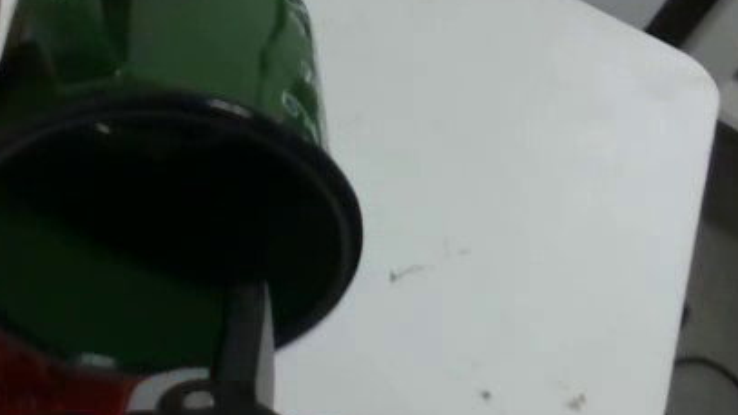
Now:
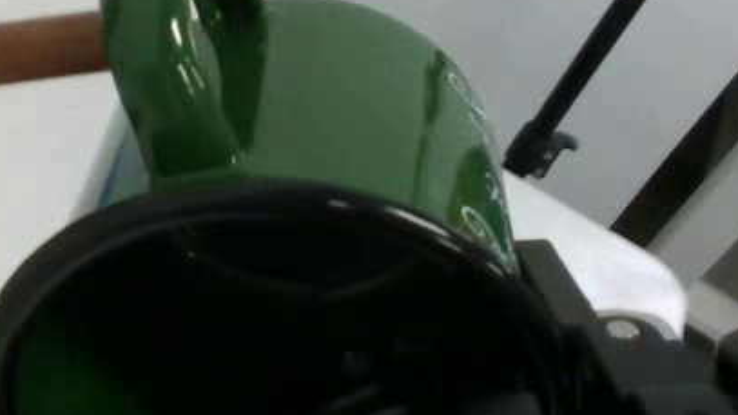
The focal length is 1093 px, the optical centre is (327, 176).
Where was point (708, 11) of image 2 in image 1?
out of view
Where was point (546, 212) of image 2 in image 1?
[586, 20]
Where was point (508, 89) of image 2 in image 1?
out of view
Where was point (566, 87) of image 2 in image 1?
out of view
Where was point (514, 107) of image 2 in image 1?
out of view
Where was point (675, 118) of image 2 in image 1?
out of view
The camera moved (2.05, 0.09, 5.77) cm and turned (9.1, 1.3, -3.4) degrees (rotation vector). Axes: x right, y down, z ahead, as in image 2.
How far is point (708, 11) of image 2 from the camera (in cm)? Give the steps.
Same point in image 1: out of view, so can't triangulate
Estimated depth ≈ 103.4 cm
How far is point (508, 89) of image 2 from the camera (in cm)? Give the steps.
Same point in image 1: out of view, so can't triangulate
Estimated depth ≈ 114.0 cm
